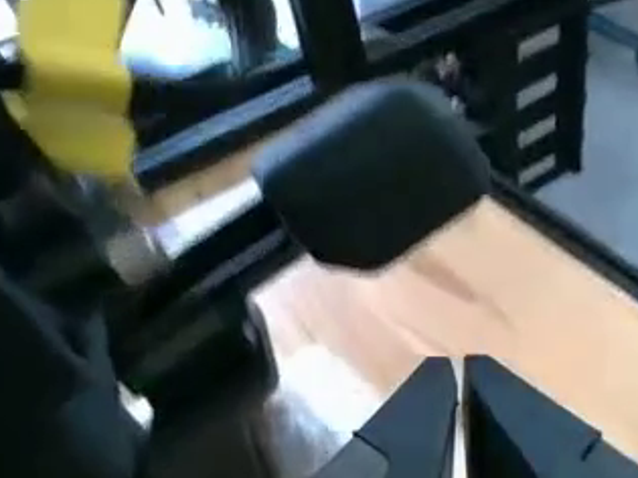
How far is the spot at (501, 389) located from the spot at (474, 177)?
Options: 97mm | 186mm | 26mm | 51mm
51mm
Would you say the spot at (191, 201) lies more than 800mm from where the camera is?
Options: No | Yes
No
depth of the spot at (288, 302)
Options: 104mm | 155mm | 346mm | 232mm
346mm
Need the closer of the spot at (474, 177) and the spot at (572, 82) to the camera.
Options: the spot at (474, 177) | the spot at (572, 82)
the spot at (474, 177)
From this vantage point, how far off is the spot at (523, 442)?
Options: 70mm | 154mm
70mm
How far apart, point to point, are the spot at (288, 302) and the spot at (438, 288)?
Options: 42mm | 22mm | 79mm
79mm
